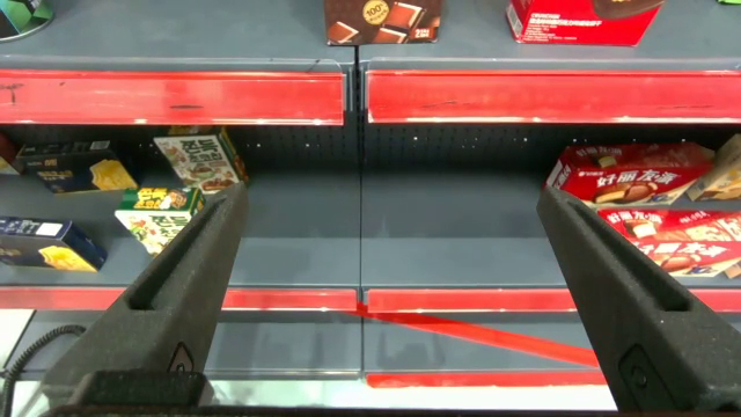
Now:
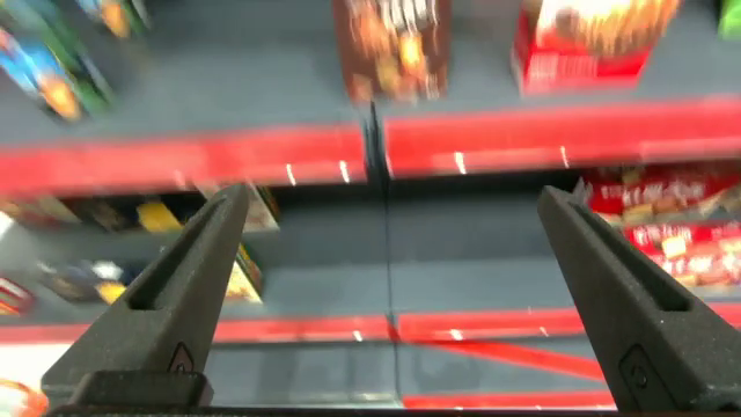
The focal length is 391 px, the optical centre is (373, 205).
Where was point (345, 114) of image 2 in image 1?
[324, 56]
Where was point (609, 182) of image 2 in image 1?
[586, 165]
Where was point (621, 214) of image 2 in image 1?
[594, 197]
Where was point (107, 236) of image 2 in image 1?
[53, 194]
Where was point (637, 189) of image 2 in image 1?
[613, 175]
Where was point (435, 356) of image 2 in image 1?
[402, 333]
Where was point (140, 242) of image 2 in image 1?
[90, 202]
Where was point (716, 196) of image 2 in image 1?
[686, 185]
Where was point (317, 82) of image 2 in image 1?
[294, 21]
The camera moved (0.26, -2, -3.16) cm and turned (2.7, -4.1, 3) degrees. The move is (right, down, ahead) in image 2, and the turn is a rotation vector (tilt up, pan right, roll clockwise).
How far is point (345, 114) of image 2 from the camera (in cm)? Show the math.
In image 1: (324, 56)
Lens distortion: small
Corrected for the turn = (324, 56) rotated by (-2.7, 4.1, -3) degrees = (346, 80)
Disparity in y = 80 - 114 = -34 px
Pixels from centre = 80 - 205 = -125 px
Depth = (focal length · move down - pixels from centre · move ahead) / disparity = (391 · (-2) - (-125) · (-3.16)) / (-34) = (-782 - 395) / (-34) = -1177 / (-34) = 34.6 cm
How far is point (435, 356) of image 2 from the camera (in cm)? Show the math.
In image 1: (402, 333)
Lens distortion: small
Corrected for the turn = (402, 333) rotated by (-2.7, 4.1, -3) degrees = (438, 352)
Disparity in y = 352 - 356 = -4 px, too small to triangulate
Depth by eye ≈ 98.1 cm
